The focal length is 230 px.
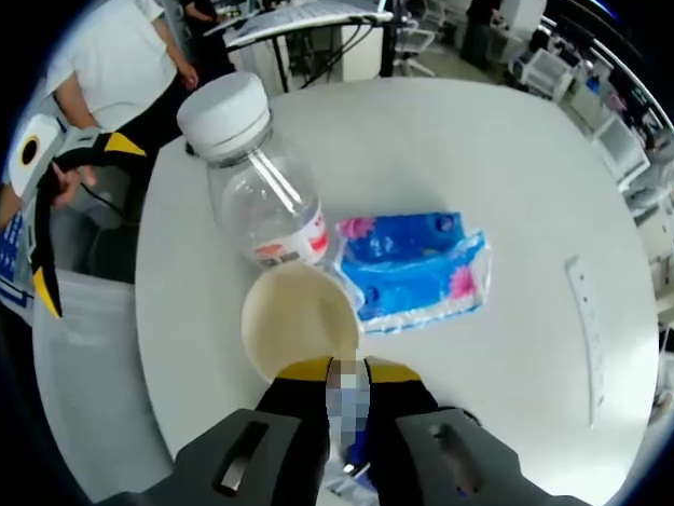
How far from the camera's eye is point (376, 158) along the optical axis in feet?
0.855

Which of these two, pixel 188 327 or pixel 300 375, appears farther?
pixel 188 327

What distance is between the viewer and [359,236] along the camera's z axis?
0.676ft

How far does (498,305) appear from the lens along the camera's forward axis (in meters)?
0.187

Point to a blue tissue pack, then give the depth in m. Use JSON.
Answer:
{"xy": [415, 263], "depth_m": 0.175}

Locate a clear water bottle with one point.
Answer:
(258, 173)

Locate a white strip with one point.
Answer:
(586,328)

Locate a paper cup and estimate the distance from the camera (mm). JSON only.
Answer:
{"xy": [297, 318], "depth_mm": 132}

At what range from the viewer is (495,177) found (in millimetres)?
246

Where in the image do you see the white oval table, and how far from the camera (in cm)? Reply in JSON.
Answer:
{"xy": [508, 136], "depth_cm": 28.3}

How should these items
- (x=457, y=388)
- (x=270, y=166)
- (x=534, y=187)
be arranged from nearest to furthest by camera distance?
(x=270, y=166) → (x=457, y=388) → (x=534, y=187)

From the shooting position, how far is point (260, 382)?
176 mm

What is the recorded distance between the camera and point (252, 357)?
11.3cm

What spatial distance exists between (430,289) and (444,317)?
3.1 cm

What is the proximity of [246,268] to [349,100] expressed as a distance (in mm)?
302

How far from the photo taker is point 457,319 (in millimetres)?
187

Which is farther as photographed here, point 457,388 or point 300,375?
point 457,388

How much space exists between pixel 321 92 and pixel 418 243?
0.318 meters

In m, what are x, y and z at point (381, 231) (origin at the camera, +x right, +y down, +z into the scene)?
(0.041, -0.020, 0.210)

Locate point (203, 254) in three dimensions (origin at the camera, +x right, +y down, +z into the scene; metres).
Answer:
(-0.151, 0.001, 0.226)

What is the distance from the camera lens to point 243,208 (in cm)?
8.9

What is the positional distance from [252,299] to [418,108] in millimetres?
367
